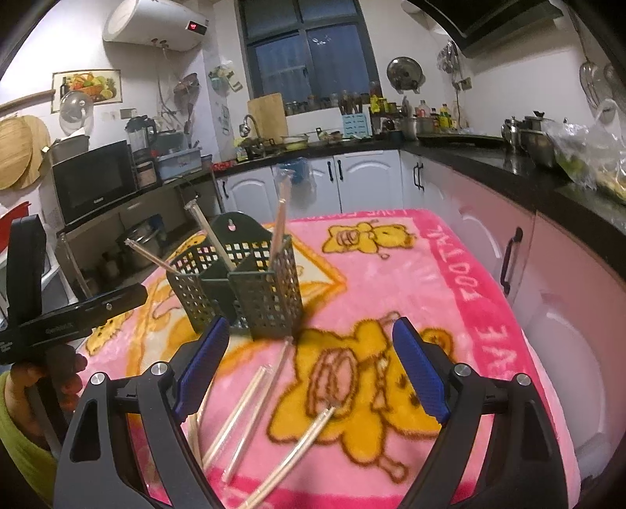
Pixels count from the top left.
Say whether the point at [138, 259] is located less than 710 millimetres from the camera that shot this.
nope
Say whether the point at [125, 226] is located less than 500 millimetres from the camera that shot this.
nope
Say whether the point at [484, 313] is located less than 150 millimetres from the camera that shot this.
nope
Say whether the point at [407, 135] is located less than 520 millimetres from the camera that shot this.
nope
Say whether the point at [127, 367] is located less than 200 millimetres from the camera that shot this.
nope
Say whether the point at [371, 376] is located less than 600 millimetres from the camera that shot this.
yep
